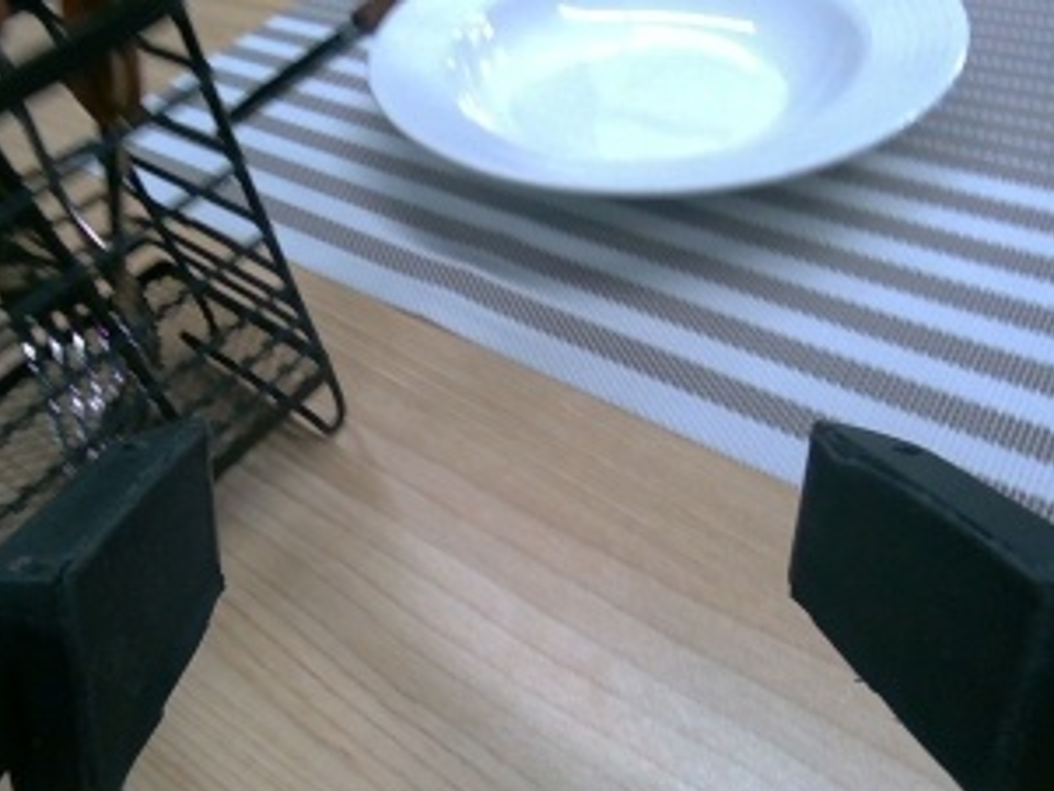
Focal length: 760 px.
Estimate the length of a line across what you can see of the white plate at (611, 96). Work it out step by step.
Real size ≈ 18.3 cm
Edges: (376, 98), (936, 98)
Apparent size = 936 - 376 = 560 px
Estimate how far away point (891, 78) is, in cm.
25.0
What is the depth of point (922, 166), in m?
0.265
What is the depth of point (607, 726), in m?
0.167
